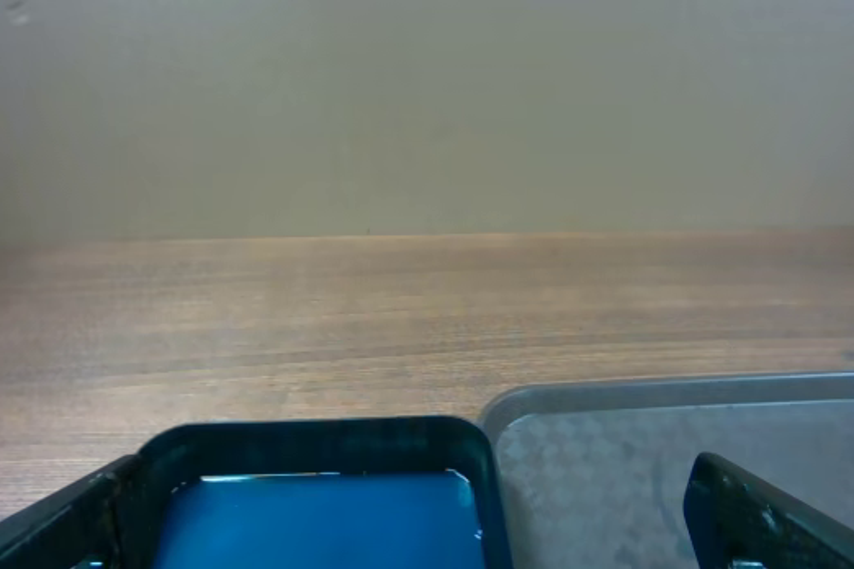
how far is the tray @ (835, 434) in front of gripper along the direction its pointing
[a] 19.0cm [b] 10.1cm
[a] 19.0cm

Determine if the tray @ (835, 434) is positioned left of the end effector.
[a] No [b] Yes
[a] No

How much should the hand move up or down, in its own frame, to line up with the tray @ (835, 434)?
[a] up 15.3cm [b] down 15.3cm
[b] down 15.3cm

